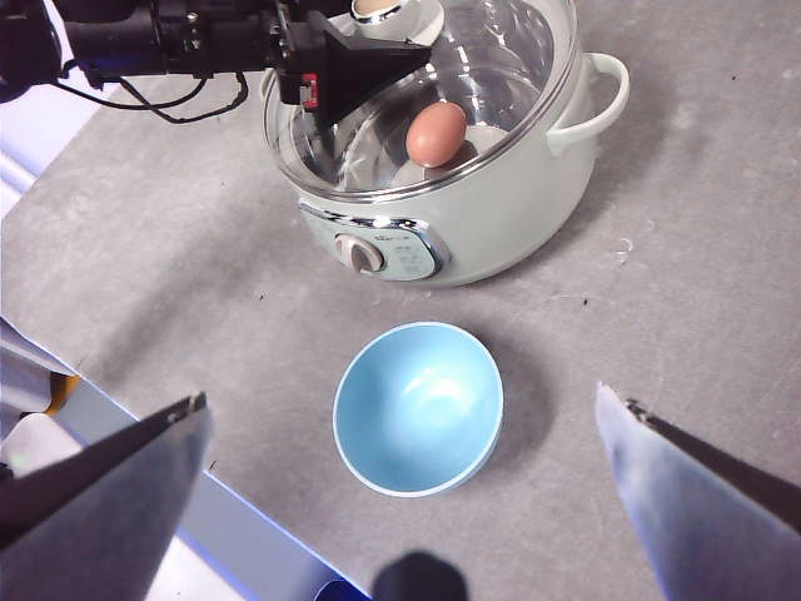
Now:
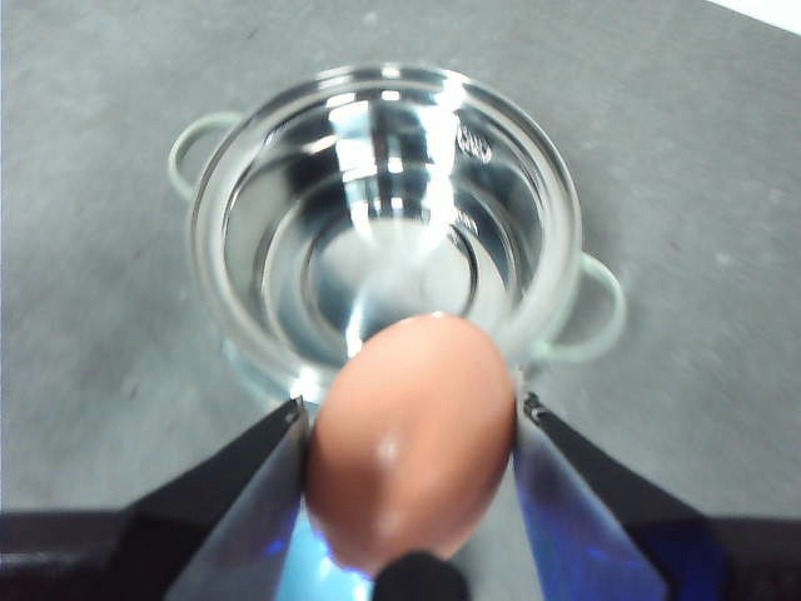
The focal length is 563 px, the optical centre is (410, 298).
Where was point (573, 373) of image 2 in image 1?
[636, 207]
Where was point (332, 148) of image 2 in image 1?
hidden
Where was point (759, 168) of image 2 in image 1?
out of view
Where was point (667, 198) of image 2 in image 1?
[721, 40]
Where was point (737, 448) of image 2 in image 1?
out of view
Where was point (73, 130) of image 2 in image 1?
[215, 133]
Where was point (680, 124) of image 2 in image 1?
out of view
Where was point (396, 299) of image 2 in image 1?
hidden
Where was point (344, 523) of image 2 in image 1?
moved
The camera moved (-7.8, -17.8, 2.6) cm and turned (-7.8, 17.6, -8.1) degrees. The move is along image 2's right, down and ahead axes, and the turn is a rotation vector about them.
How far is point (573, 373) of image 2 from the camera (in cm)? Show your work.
Match in image 1: (636, 207)
Lens distortion: small
Corrected for the turn = (636, 207) rotated by (7.8, -17.6, 8.1) degrees = (471, 155)
Disparity in y = 155 - 373 = -218 px
Pixels from centre = 155 - 298 = -143 px
Depth = (focal length * move down - pixels from centre * move ahead) / disparity = (563 * (-17.8) - (-143) * 2.6) / (-218) = (-10021.4 - (-371.8)) / (-218) = -9649.6 / (-218) = 44.3 cm
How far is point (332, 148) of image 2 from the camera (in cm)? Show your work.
Match in image 1: hidden, so can't triangulate
Depth ≈ 41.3 cm
